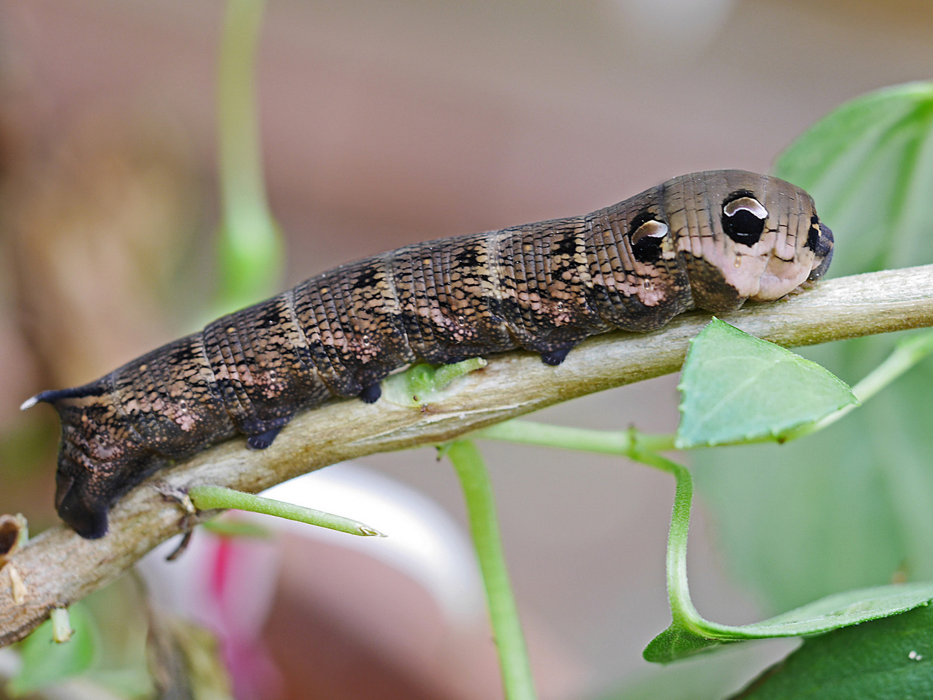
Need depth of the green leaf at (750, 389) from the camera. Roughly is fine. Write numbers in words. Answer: Nine centimetres.
